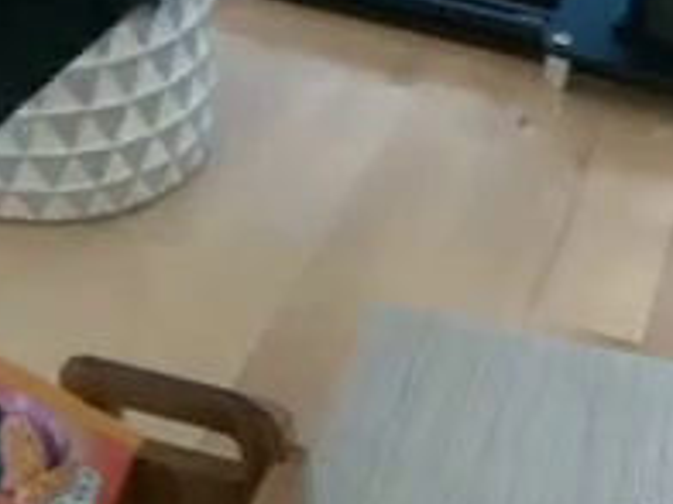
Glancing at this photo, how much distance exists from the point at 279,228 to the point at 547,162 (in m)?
0.13

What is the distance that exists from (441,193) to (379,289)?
7.2cm

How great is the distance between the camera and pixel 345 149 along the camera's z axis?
0.53 meters

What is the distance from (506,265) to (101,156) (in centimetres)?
16.8

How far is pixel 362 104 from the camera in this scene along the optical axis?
1.840ft

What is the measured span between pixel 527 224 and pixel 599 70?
122 mm

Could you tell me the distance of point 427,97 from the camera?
566 mm

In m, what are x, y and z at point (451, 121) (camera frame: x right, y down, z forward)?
(0.057, -0.063, 0.550)

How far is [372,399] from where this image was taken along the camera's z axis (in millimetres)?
410

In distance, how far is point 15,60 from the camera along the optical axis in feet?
0.81

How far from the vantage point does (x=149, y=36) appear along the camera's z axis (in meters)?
0.46

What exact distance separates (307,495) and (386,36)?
332 mm

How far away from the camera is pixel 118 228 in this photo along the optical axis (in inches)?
19.06

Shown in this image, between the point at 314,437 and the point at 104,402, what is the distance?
86 millimetres

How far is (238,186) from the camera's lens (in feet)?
1.66

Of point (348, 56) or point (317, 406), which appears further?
point (348, 56)

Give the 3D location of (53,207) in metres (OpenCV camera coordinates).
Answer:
(-0.111, -0.016, 0.478)

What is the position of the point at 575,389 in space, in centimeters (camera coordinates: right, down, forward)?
(9.1, 5.2, 41.3)

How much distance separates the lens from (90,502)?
316 mm
